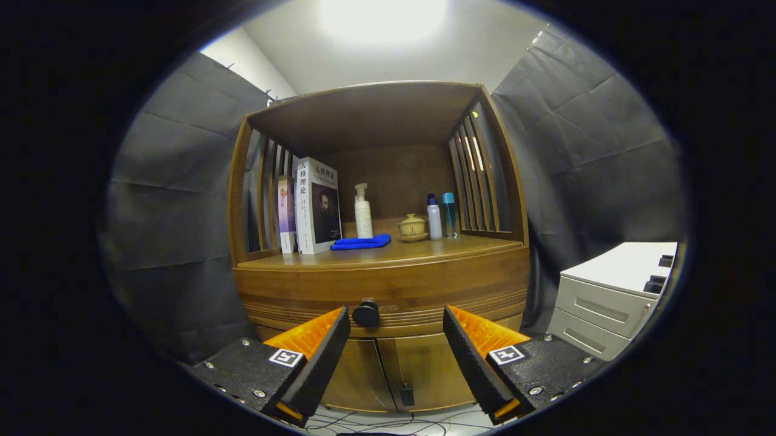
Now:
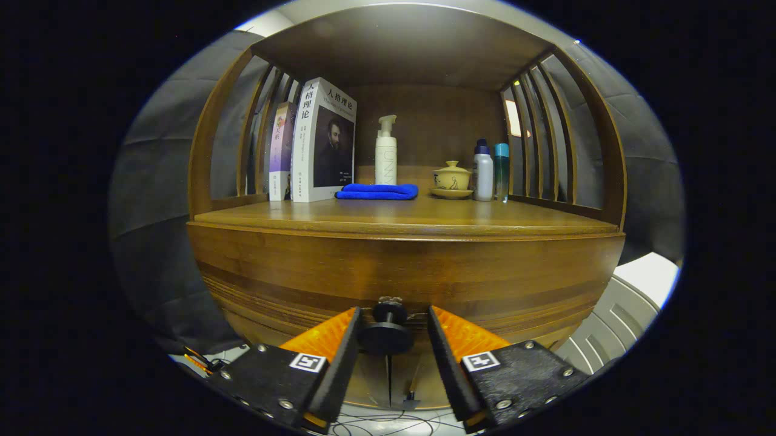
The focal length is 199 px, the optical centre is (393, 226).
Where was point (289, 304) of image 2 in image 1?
hidden
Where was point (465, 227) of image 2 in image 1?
moved
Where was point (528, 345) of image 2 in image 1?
on the gripper
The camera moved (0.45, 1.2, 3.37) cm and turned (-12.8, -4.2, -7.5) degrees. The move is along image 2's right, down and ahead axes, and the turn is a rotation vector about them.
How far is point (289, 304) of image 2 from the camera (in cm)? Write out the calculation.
In image 1: hidden, so can't triangulate
Estimated depth ≈ 15.6 cm
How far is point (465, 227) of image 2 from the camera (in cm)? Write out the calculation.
In image 1: it moved, so can't triangulate
Estimated depth ≈ 14.0 cm
